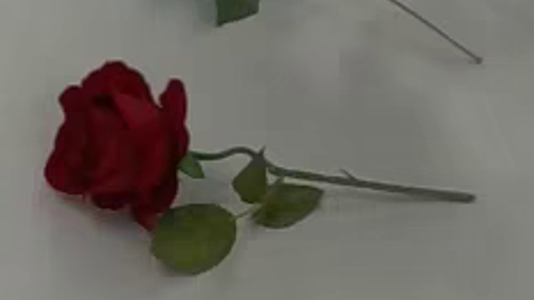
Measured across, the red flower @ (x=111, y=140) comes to 7.2 centimetres.
